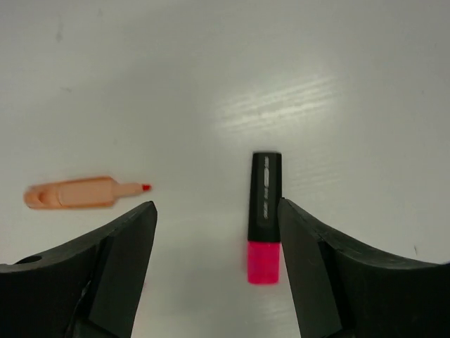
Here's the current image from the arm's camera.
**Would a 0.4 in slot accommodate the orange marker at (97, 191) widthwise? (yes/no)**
No

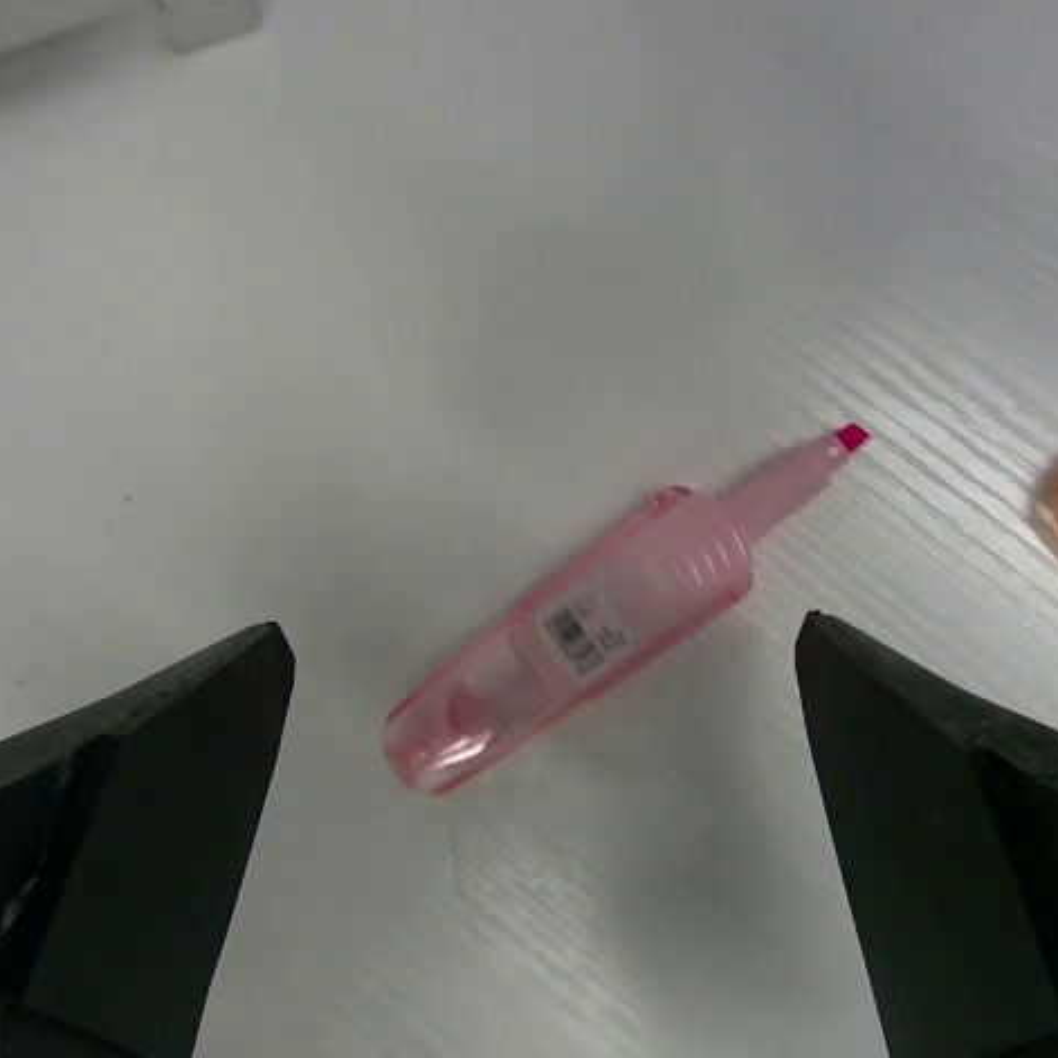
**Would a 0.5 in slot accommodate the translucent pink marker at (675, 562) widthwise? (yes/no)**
No

